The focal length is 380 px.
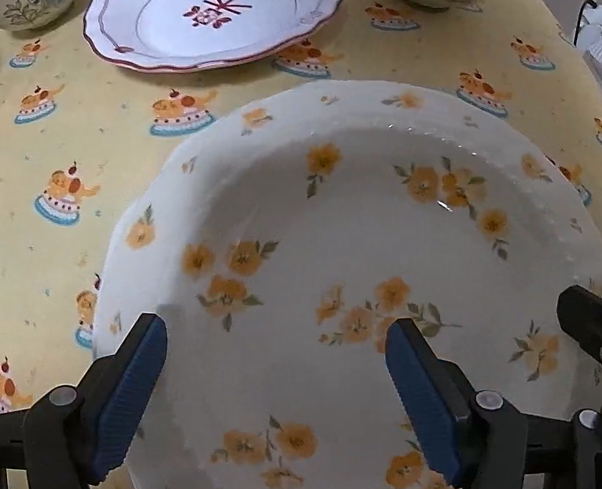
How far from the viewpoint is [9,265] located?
16.7 centimetres

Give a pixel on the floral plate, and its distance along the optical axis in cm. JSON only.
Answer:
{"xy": [351, 245], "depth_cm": 15.8}

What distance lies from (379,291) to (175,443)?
0.10 meters

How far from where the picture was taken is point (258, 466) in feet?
0.39

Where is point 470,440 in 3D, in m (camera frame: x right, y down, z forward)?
(0.036, 0.042, 0.068)

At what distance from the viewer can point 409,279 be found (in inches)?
6.19

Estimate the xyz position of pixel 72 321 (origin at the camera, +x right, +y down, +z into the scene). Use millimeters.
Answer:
(-109, 39, 158)

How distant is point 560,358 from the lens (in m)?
0.13

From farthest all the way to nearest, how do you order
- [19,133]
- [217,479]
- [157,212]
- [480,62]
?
[480,62] → [19,133] → [157,212] → [217,479]

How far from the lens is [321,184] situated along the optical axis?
0.15 metres

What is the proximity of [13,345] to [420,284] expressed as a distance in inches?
7.92

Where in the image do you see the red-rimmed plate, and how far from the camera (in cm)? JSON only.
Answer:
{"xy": [215, 4], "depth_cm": 23.1}

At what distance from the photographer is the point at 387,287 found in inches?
6.18

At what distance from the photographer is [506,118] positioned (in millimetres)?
205

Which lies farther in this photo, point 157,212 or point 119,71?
point 119,71

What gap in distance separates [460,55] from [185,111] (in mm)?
186

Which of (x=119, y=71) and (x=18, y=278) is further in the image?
(x=119, y=71)

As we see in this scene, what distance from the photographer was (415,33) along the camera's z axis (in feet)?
0.75
